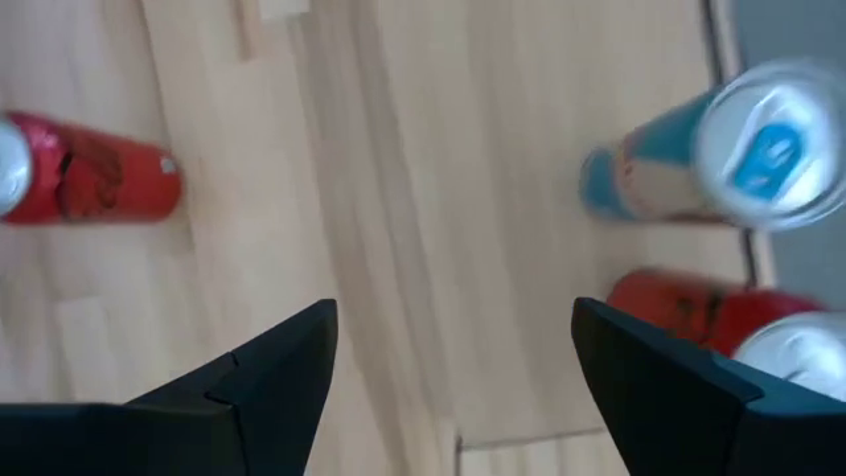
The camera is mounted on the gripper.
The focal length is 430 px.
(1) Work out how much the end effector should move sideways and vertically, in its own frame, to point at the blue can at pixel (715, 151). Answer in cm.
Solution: right by 8.6 centimetres; up by 3.4 centimetres
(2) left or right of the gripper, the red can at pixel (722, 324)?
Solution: right
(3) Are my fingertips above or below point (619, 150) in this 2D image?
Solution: below
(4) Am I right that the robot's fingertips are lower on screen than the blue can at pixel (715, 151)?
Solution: yes
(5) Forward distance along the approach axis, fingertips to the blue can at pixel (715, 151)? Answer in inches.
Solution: 1.8 inches
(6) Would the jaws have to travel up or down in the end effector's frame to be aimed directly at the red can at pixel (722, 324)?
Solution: down
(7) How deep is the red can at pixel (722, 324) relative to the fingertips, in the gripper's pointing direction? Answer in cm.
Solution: 4.6 centimetres
